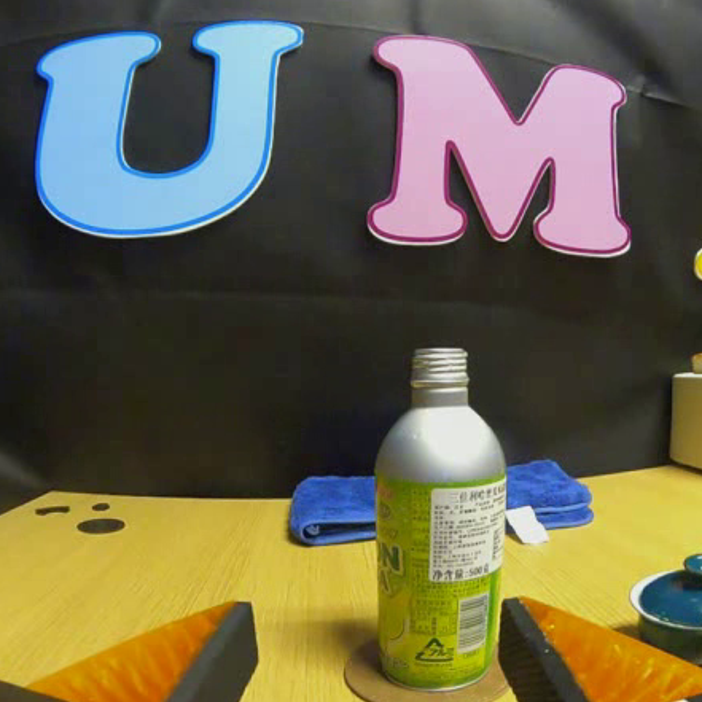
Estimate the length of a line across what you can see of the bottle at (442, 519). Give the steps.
Real size ≈ 6.1 cm
Endpoints: (376, 519), (503, 519)
Size in the image = 503 - 376 = 127 px
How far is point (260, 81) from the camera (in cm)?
50.2
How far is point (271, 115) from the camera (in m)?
0.513
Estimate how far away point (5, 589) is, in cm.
29.6
